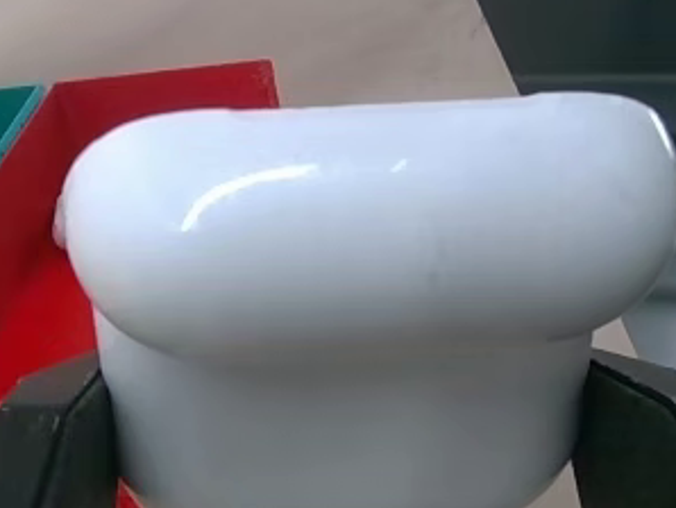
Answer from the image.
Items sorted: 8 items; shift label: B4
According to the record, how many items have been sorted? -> 8 items
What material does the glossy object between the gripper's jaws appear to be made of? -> Smooth, shiny plastic
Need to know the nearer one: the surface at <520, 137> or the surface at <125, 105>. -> The surface at <520, 137> is the nearer one.
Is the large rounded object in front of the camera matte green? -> No, it is glossy white.
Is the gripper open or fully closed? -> The gripper is open, with its jaws apart on either side of an object.
